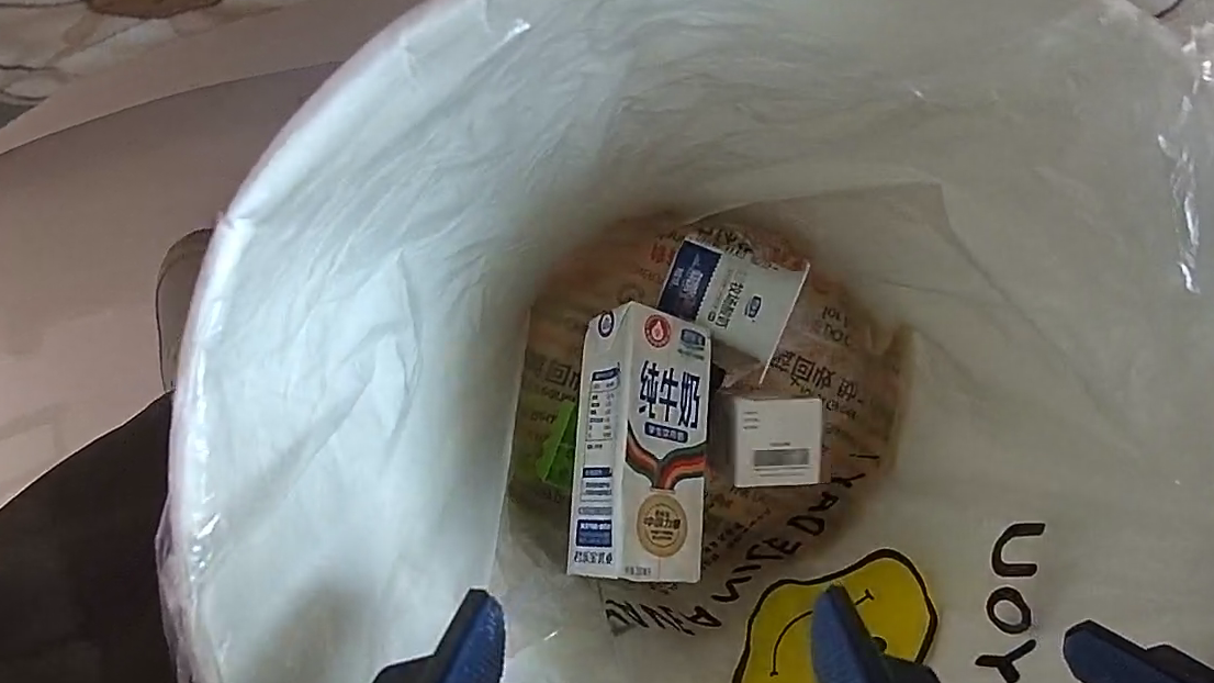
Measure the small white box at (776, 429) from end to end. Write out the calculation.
Actual span ≈ 4.2 cm
Edge pixels: (776, 398), (776, 484)
Span in pixels = 484 − 398 = 86 px
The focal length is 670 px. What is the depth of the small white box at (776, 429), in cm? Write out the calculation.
Depth = focal length × actual span / span in pixels = 670 × 4.2 / 86 = 32.7 cm
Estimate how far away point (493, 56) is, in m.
0.081
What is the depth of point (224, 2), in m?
0.070
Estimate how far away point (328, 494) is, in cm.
12.1
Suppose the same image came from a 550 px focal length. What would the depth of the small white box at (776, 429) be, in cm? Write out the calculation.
Depth = focal length × actual span / span in pixels = 550 × 4.2 / 86 = 26.9 cm
